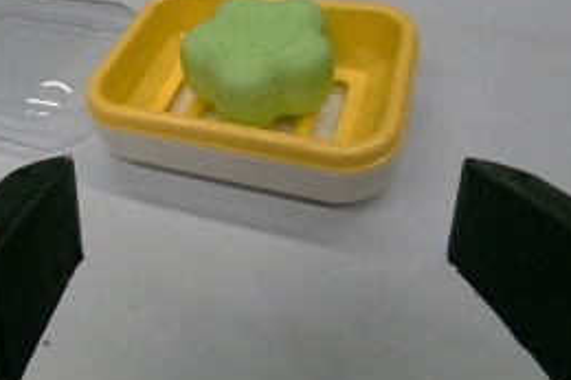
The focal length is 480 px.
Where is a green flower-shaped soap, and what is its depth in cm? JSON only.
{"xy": [258, 56], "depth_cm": 18.6}
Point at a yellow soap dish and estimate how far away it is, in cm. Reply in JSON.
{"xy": [319, 157], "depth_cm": 16.6}
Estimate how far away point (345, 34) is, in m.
0.220
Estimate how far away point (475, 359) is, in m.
0.152
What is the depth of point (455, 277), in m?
0.169
